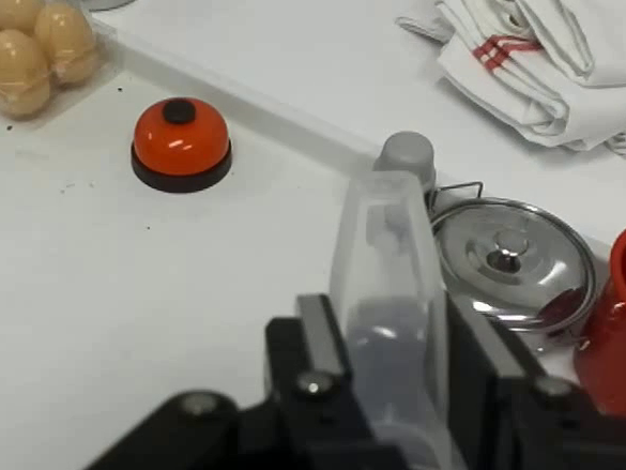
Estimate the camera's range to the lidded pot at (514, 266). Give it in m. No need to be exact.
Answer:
Roughly 0.44 m from the viewpoint.
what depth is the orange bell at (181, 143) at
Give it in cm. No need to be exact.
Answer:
The depth is 51 cm.
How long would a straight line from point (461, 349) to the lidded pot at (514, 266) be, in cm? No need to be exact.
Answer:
Best guess: 30 cm.
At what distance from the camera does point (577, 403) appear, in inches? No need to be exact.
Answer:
5 in or so.
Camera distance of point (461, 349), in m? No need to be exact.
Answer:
It's roughly 0.15 m from the lens.
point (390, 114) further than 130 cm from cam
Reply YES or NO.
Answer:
NO
